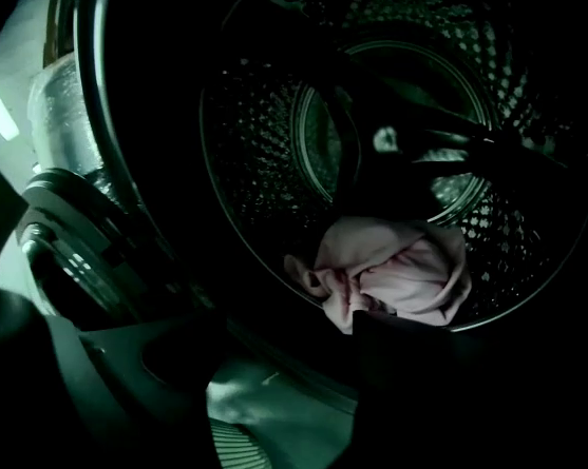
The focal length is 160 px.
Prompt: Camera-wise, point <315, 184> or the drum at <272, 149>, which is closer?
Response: The drum at <272, 149>.

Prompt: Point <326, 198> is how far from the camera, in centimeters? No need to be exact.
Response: Approx. 50cm.

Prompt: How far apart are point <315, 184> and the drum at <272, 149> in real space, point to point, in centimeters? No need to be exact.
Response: Approx. 18cm.

